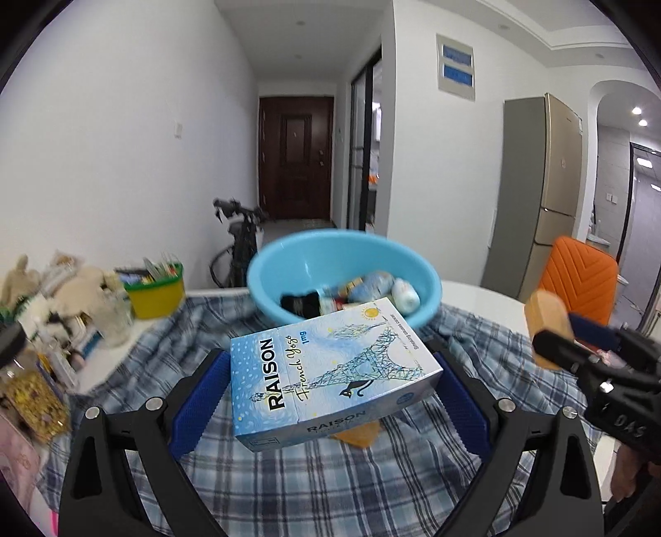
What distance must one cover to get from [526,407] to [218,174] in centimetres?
224.2

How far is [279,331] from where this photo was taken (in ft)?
0.40

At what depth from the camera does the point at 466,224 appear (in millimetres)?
1712

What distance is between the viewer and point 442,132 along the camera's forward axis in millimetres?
1391

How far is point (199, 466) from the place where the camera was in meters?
0.20

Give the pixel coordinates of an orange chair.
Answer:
(578, 281)

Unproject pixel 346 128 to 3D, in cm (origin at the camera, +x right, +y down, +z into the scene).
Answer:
(21.6, -196.6, 290.2)

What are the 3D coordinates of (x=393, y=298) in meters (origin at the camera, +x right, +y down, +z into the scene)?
(0.106, 0.032, 0.415)

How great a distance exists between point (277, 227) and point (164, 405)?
403.3 cm

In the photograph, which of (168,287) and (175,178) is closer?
(168,287)

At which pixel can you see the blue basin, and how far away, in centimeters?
(343, 256), 52.6 centimeters

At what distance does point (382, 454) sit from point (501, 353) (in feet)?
0.88

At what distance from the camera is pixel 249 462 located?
8.71 inches

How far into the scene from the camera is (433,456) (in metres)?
0.21

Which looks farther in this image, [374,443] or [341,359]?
[374,443]

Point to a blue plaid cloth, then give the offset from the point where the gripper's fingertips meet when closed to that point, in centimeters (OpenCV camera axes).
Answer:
(331,488), offset (0.1, 18.5, 7.0)

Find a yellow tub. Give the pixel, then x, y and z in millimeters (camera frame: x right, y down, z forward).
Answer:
[157,293], at (-348, 29, 427)

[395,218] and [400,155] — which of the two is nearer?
[400,155]

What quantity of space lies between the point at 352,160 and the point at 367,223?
85.5 centimetres

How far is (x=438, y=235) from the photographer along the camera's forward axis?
172.8 centimetres

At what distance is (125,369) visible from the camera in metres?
0.28
